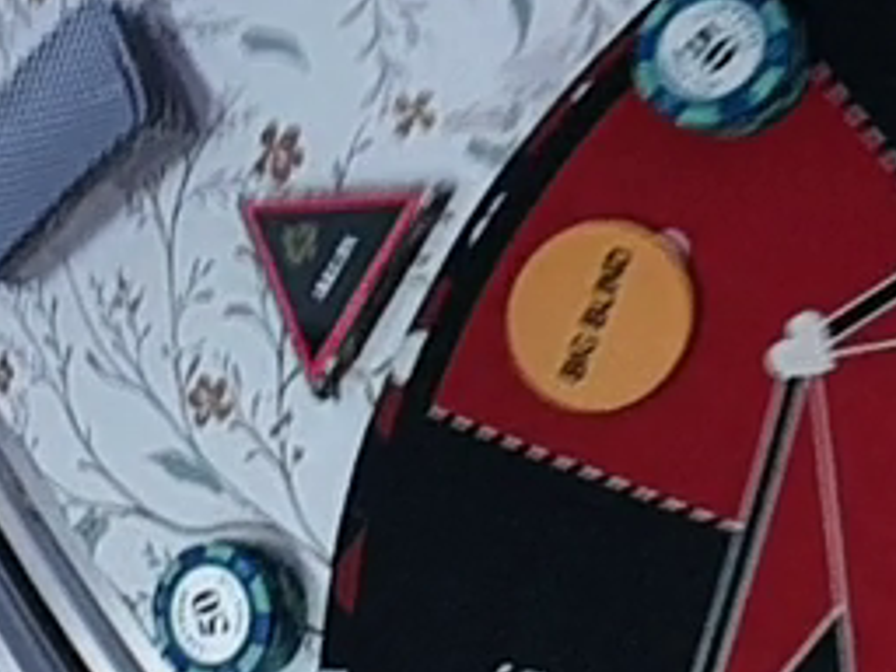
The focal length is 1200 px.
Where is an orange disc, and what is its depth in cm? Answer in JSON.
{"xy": [600, 313], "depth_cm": 29.8}
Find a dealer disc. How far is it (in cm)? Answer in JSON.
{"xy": [726, 47], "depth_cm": 29.5}
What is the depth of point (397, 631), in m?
0.296
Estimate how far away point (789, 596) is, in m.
0.266
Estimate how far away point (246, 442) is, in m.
0.331
